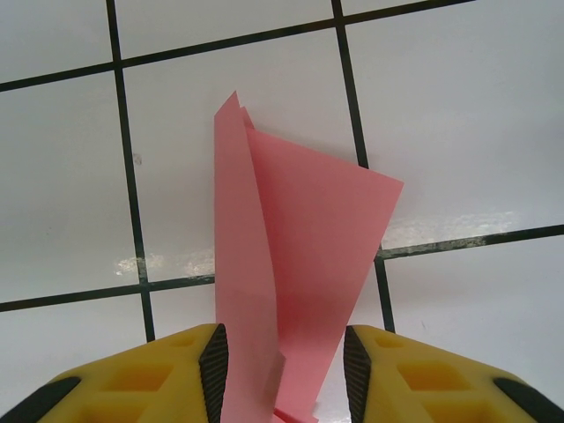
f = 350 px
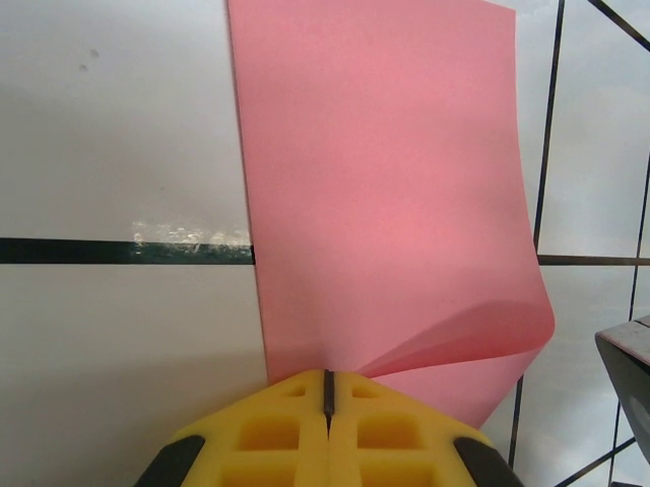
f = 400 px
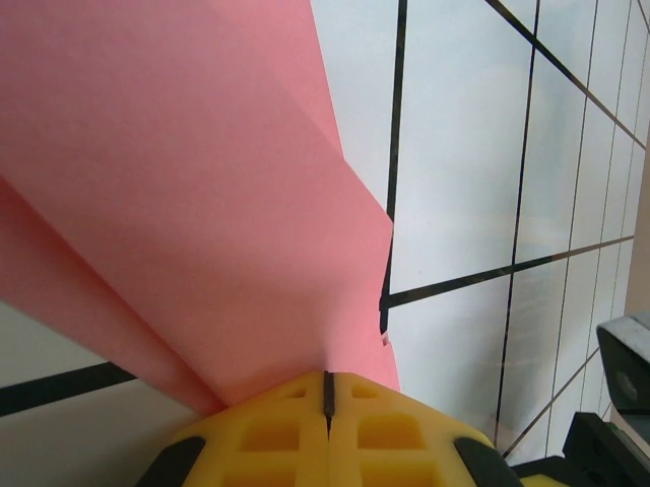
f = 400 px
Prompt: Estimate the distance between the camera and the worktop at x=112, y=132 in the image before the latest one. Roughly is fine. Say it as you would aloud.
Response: three inches

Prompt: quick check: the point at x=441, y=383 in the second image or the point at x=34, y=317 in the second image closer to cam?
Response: the point at x=34, y=317 in the second image

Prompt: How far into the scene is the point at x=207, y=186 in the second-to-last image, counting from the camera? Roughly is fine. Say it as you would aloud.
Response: three inches

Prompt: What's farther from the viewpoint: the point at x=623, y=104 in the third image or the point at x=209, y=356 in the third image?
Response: the point at x=623, y=104 in the third image

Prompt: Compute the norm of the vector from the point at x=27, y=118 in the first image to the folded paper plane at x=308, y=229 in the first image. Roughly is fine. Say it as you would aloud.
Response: five inches

